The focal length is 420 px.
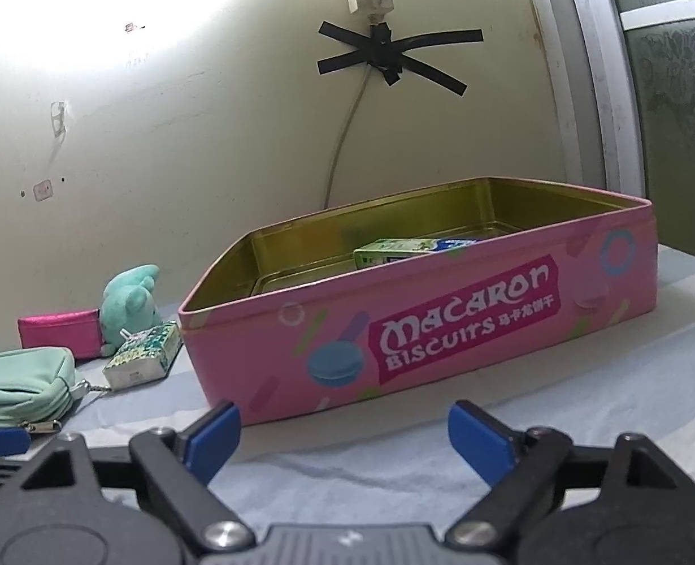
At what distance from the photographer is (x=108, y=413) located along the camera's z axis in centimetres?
26.7

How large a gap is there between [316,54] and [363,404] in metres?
0.441

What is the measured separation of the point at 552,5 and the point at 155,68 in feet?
1.783

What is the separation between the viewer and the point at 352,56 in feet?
1.578

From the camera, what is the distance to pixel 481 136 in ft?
1.753

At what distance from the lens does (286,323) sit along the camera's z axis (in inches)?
7.99

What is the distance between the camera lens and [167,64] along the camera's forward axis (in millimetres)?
451

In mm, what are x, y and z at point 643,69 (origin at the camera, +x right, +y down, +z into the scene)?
(341, -255, 352)

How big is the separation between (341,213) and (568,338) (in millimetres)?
322

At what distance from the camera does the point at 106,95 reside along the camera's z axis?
17.62 inches

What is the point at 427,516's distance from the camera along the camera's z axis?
14.0cm

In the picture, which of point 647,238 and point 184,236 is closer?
point 647,238

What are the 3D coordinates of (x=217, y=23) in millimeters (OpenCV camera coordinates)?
(-164, -333, 445)

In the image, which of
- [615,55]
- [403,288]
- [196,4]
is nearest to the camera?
[403,288]

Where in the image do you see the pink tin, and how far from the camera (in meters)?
[424,340], 0.213 meters

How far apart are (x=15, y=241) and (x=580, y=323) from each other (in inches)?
26.85

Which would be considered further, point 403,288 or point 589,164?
point 589,164

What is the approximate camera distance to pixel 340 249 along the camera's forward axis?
50.1cm
